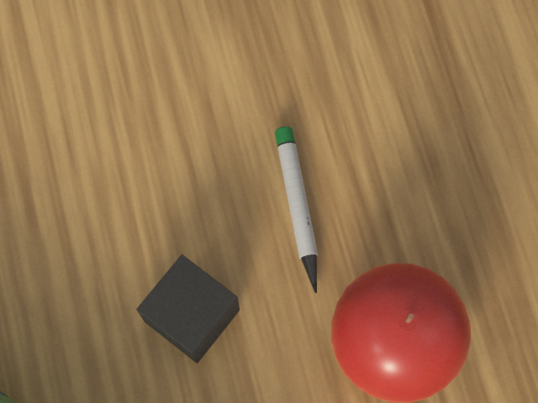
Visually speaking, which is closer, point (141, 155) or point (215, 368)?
point (215, 368)

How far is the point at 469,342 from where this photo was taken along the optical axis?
0.503m

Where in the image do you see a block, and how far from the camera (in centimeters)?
(189, 308), 51.4 centimeters

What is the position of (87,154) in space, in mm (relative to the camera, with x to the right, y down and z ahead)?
(-102, -27, 577)

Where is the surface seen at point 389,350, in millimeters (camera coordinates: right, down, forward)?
(57, 70, 483)

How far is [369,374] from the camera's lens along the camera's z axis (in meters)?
0.490

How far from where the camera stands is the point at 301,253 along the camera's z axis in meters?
0.551

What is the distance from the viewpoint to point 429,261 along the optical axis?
0.558 meters

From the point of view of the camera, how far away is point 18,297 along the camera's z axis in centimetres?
55.3

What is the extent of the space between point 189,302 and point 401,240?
125mm

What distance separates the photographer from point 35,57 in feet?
1.952

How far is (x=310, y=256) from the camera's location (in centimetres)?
55.0

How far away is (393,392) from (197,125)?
19.0cm

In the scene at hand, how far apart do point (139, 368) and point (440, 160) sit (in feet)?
0.660

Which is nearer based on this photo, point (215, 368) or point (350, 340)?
point (350, 340)

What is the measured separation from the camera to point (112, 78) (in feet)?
1.938

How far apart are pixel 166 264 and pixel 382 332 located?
0.440 feet

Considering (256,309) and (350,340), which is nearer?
(350,340)
